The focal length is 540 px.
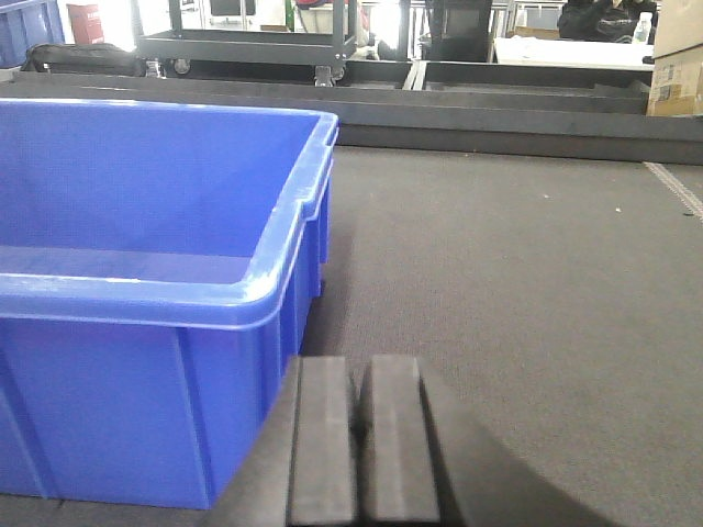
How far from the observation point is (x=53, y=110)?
55.0cm

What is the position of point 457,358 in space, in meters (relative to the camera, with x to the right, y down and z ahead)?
(0.093, 0.099, 0.476)

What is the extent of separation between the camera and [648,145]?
930 millimetres

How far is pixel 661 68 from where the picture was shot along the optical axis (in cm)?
105.5

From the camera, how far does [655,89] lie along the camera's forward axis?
107.5 cm

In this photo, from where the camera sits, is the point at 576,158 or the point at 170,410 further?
the point at 576,158

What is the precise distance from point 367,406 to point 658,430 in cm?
40.3

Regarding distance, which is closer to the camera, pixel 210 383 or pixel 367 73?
pixel 210 383

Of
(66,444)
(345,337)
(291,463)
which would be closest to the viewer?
(291,463)

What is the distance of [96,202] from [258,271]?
1.344ft

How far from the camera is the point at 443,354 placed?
48.0cm

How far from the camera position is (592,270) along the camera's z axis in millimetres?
612

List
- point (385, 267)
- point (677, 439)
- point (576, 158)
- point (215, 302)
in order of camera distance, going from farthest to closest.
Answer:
point (576, 158)
point (385, 267)
point (677, 439)
point (215, 302)

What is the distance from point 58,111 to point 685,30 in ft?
3.28

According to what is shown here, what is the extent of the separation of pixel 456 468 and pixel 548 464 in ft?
1.15

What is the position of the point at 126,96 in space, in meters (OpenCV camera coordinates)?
(-0.424, -0.284, 1.034)

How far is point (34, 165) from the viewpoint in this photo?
58.3 centimetres

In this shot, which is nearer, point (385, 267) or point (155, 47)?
point (385, 267)

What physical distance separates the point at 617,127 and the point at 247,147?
2.188 feet

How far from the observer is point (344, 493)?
2.89 inches

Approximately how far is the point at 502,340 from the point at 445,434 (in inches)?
17.18

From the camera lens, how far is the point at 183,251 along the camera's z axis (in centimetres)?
62.1

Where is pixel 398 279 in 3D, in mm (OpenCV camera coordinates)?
(51, 37, 588)
